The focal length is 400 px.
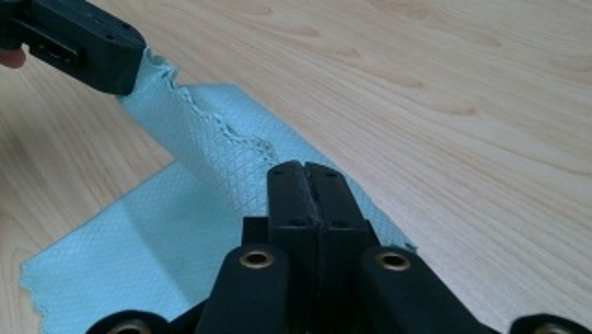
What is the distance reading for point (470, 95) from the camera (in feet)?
0.751

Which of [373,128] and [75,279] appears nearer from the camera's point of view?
[75,279]

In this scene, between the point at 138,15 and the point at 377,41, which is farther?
the point at 138,15

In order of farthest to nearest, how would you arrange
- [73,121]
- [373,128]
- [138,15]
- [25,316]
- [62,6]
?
[138,15] → [73,121] → [373,128] → [25,316] → [62,6]

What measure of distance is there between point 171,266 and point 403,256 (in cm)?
13.4

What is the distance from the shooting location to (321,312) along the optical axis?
80mm

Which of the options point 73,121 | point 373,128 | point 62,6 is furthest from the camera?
point 73,121

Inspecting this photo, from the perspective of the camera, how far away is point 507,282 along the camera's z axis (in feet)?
0.527

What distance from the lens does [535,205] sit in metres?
0.182

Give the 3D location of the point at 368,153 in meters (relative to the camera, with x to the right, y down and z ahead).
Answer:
(0.037, -0.007, 0.210)

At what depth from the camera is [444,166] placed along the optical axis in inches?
7.89

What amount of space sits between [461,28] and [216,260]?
0.695ft

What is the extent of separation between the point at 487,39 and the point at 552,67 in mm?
41

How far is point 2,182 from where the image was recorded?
0.226 m

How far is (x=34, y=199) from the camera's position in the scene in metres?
0.215

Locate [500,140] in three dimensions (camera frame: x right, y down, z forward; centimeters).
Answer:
(10.0, -1.3, 20.7)

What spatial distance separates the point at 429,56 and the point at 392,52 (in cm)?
2.2

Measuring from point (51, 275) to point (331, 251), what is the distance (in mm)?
163

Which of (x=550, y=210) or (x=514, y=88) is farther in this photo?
(x=514, y=88)

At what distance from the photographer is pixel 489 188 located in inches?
7.46

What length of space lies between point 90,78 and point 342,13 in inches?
7.77

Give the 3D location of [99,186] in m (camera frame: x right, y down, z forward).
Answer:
(-0.109, 0.011, 0.216)

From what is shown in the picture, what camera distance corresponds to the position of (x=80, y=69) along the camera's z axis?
149 mm
